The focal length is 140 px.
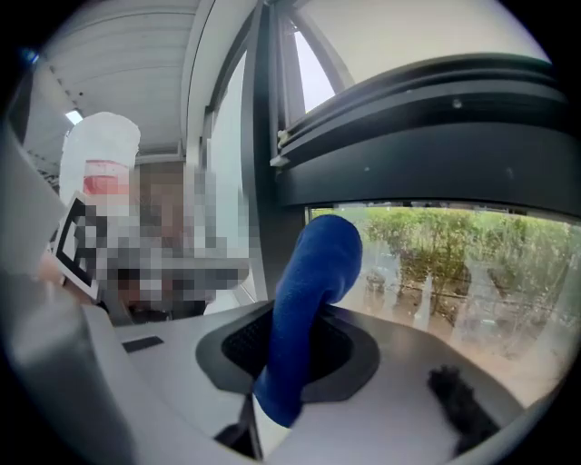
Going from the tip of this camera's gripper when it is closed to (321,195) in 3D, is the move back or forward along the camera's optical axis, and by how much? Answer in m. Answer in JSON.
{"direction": "forward", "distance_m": 0.072}

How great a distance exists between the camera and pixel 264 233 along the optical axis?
0.253 metres

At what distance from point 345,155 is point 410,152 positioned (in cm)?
7.1

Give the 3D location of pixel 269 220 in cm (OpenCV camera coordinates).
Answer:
(-4.5, -2.4, 25.6)

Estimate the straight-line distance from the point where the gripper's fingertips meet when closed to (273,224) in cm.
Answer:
17.4

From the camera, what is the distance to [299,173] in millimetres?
205

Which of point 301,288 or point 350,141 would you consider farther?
point 350,141

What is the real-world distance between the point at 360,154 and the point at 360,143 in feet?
0.044

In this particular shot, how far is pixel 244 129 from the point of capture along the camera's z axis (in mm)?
238

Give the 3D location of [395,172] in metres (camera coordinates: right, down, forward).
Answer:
(0.096, -0.057, 0.104)

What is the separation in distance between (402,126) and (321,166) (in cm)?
10.5

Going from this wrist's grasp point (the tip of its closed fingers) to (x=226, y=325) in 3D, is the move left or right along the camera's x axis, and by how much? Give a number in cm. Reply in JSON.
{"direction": "left", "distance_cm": 2.9}

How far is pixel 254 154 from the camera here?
223 millimetres

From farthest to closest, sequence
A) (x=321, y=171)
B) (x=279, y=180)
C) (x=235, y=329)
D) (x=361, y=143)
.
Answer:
(x=279, y=180), (x=321, y=171), (x=361, y=143), (x=235, y=329)

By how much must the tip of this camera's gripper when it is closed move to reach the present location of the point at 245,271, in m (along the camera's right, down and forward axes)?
(-0.044, -0.011, 0.035)

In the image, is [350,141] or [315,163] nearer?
[350,141]

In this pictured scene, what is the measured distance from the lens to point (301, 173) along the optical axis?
0.200 metres

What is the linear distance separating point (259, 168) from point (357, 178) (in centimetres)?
17.3

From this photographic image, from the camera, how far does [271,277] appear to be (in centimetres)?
27.3

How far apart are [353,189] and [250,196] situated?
0.188 meters

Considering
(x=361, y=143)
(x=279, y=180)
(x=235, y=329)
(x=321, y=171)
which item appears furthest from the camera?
(x=279, y=180)

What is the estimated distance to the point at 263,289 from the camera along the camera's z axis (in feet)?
0.901

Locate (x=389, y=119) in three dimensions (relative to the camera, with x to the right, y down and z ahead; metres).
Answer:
(0.088, -0.103, 0.086)

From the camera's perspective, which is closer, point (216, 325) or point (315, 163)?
point (216, 325)

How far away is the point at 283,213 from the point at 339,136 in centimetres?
17.6

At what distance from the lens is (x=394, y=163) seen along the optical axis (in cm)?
10.3

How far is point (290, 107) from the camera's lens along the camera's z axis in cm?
19.9
